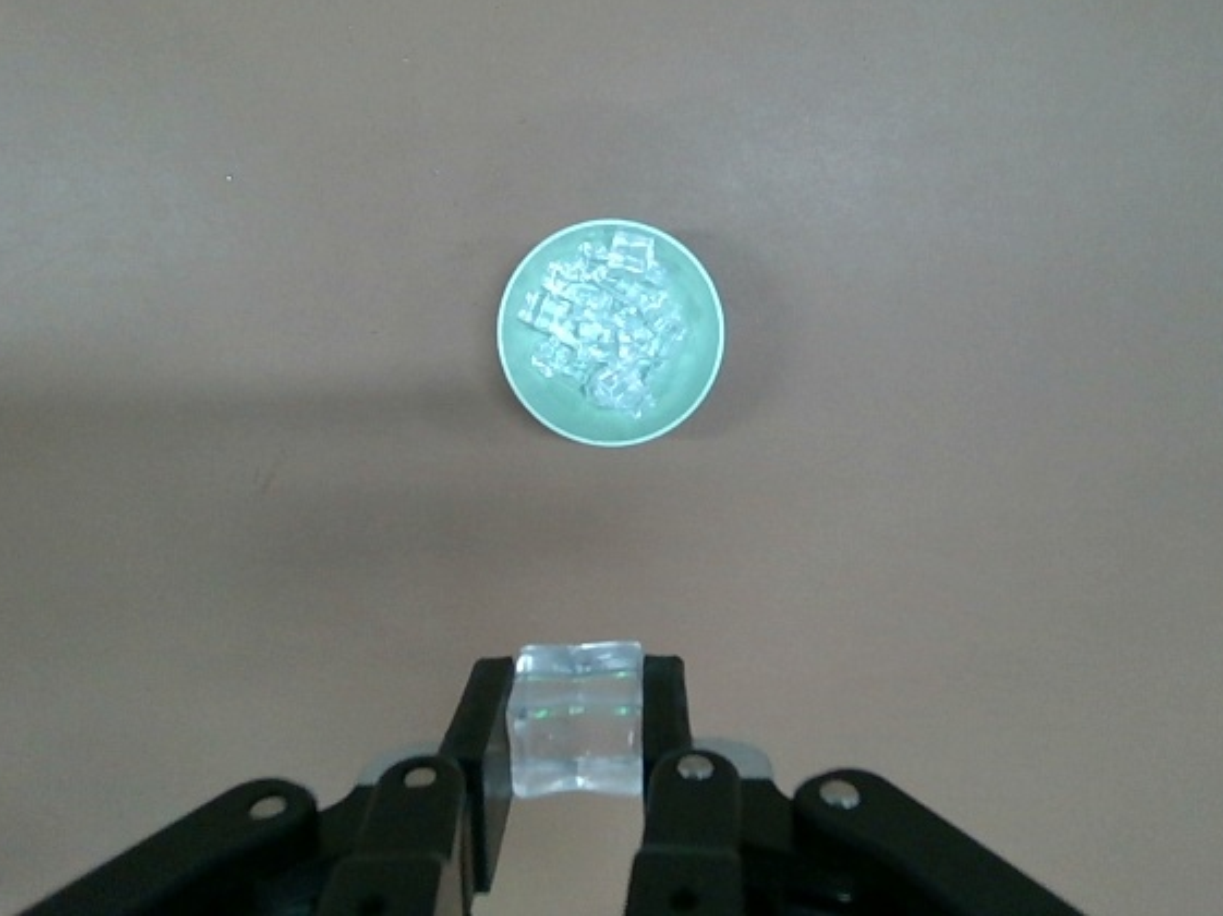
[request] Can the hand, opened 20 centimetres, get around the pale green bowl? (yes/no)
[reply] yes
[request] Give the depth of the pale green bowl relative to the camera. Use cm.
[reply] 52.0 centimetres
